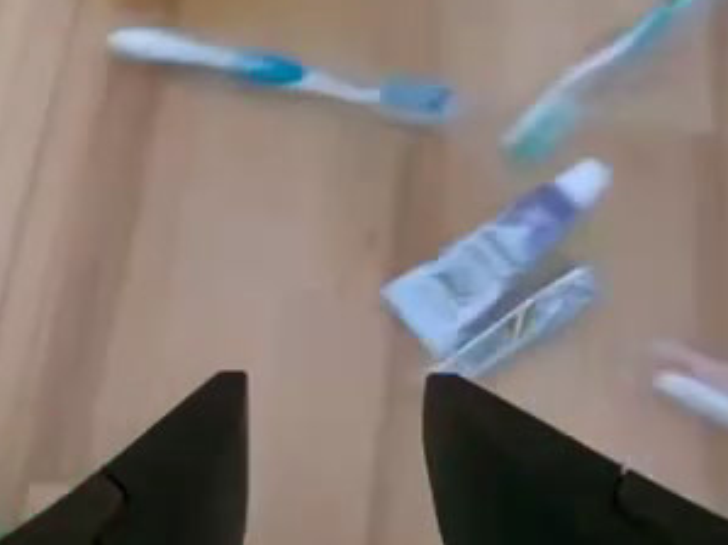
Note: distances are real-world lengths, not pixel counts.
So how far is pixel x=227, y=244 from pixel x=376, y=23?
Answer:
12.7 cm
How much distance separates the camera from pixel x=227, y=244?
Answer:
33.0 cm
Based on this photo, what's the distance between pixel x=125, y=15 and pixel x=45, y=251?
Answer:
12.1 cm
Next, the distance between pixel x=237, y=276 and pixel x=583, y=244.
Answer:
14.4 cm
